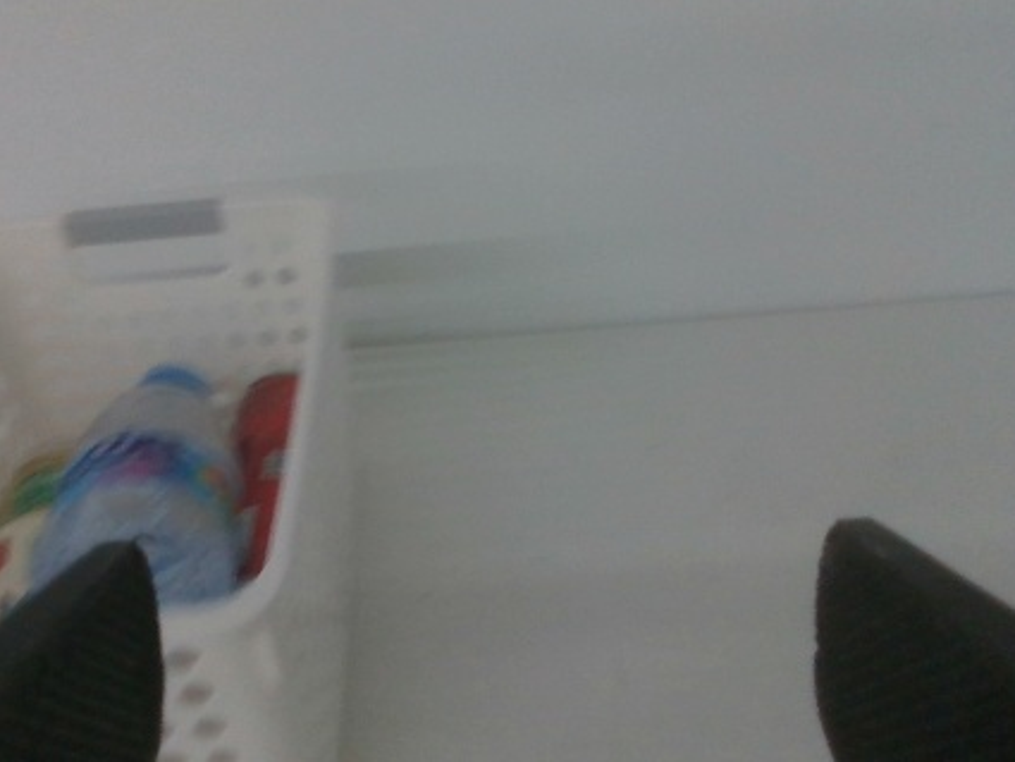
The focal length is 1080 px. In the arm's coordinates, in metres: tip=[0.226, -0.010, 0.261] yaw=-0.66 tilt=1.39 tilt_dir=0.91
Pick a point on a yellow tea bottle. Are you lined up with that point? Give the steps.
Yellow tea bottle: at (13, 560)
Spot straight below the gripper: below the image
Offset right in the image ≈ -0.191 m
Offset up in the image ≈ 0.236 m
Image right, in the arm's axes = (cos(yaw), sin(yaw)) = (cos(-0.66), sin(-0.66)) = (0.790, -0.613)
Image up, in the arm's axes = (-sin(yaw), cos(yaw)) = (0.613, 0.790)
Move = offset right * image right + offset up * image up = -0.191 * (0.790, -0.613) + 0.236 * (0.613, 0.790) = (-0.006, 0.304) m
New position = tip + move = (0.226, -0.010) + (-0.006, 0.304) = (0.220, 0.294) m
Distance to move = sqrt((-0.006)^2 + 0.304^2) = 0.304 m
Lined up (within 0.02 m)? 0.304 >= 0.02, so no
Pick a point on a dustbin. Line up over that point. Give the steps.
Dustbin: at (299, 452)
Spot straight below the gripper: below the image
Offset right in the image ≈ -0.055 m
Offset up in the image ≈ 0.165 m
Image right, in the arm's axes = (cos(yaw), sin(yaw)) = (cos(-0.66), sin(-0.66)) = (0.790, -0.613)
Image up, in the arm's axes = (-sin(yaw), cos(yaw)) = (0.613, 0.790)
Move = offset right * image right + offset up * image up = -0.055 * (0.790, -0.613) + 0.165 * (0.613, 0.790) = (0.058, 0.164) m
New position = tip + move = (0.226, -0.010) + (0.058, 0.164) = (0.284, 0.154) m
Distance to move = sqrt(0.058^2 + 0.164^2) = 0.174 m
Lined up before the move (within 0.02 m)? 0.174 >= 0.02, so no
